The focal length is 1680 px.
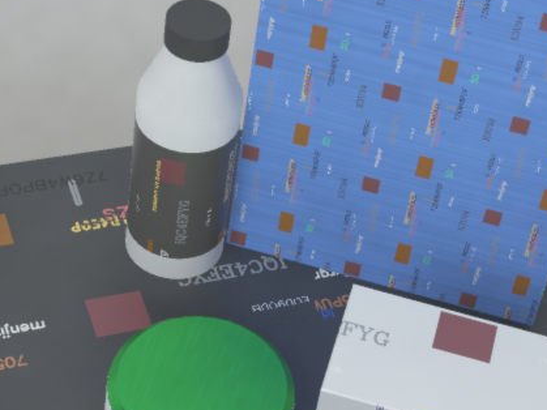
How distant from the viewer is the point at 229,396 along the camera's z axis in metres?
0.754

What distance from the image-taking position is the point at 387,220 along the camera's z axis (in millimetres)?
826

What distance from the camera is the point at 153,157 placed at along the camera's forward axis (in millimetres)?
792

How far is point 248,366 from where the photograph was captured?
76.7 cm

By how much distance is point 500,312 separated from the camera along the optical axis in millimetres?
850

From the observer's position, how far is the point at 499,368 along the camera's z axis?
708mm

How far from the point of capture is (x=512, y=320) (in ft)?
2.793
